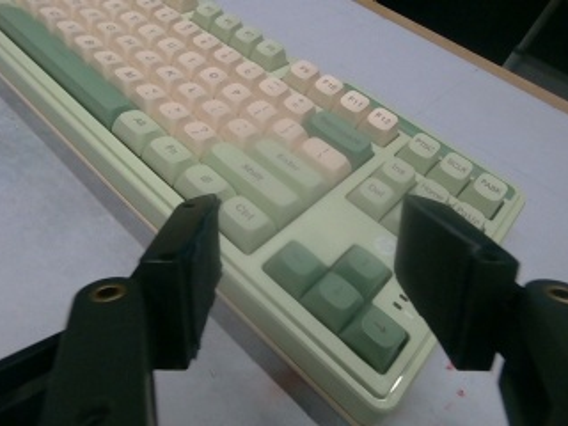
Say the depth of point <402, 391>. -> about 131 mm
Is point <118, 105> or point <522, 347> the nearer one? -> point <522, 347>
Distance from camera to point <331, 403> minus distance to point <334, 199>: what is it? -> about -42 mm
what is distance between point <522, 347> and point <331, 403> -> about 88 mm
